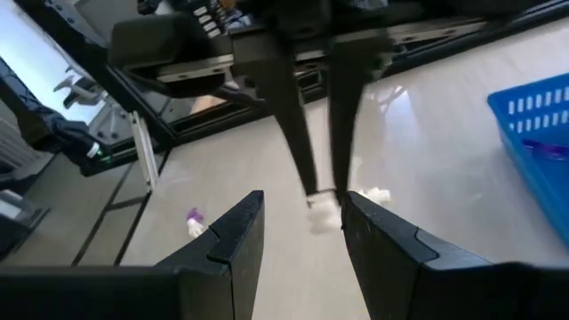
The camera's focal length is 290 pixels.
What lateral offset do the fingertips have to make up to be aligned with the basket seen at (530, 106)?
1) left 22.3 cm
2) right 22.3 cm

2

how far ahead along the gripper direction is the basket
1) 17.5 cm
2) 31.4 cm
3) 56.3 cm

1

